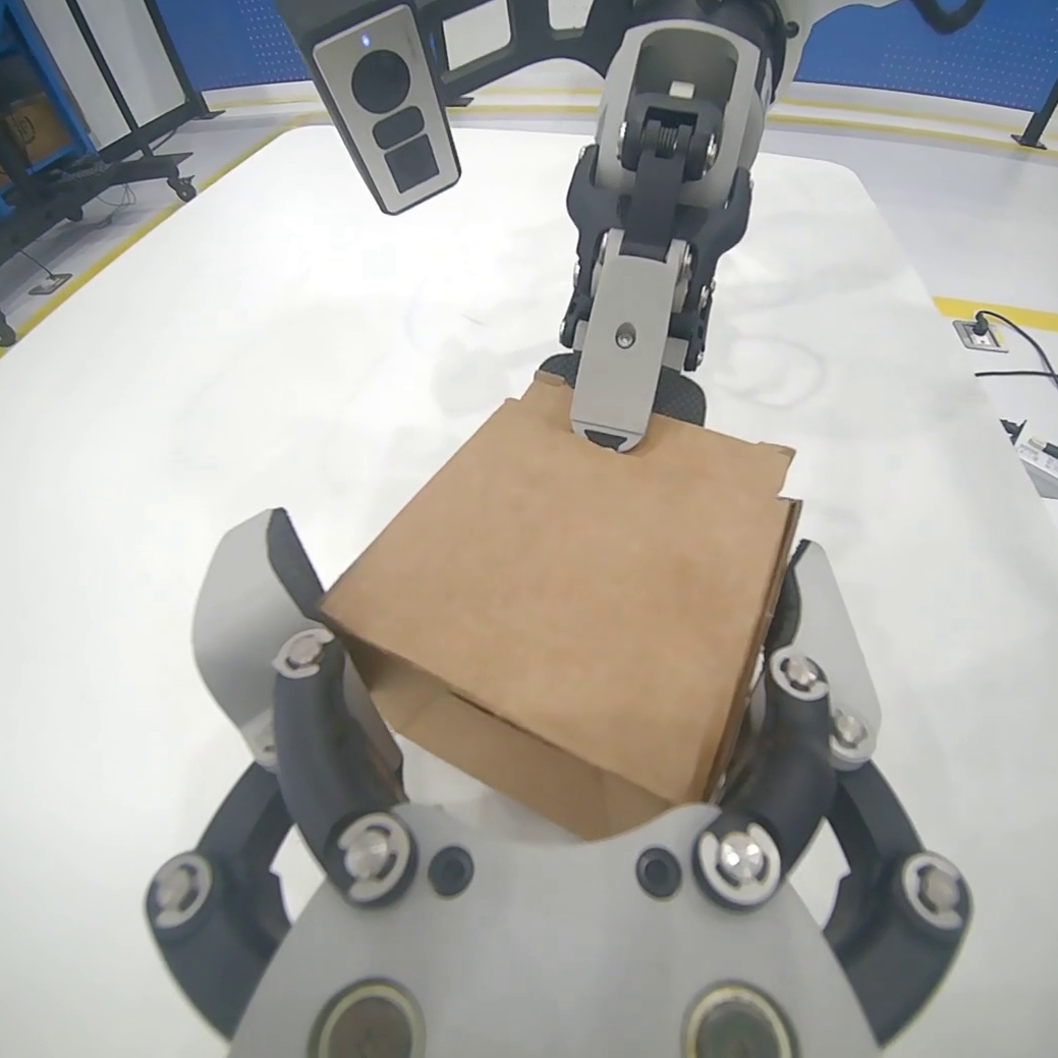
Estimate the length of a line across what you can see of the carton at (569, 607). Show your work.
Physical size ≈ 8.4 cm
Edges: (370, 546), (754, 664)
Apparent size = √((754 - 370)² + (664 - 546)²) = 402 px
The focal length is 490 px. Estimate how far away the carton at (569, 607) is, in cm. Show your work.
Distance = focal length · physical size / apparent size = 490 · 8.4 / 402 = 10.2 cm
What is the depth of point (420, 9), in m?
0.129
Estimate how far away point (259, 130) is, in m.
2.368
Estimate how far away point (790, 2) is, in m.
0.145
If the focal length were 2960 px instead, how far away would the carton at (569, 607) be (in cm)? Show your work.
Distance = focal length · physical size / apparent size = 2960 · 8.4 / 402 = 61.9 cm
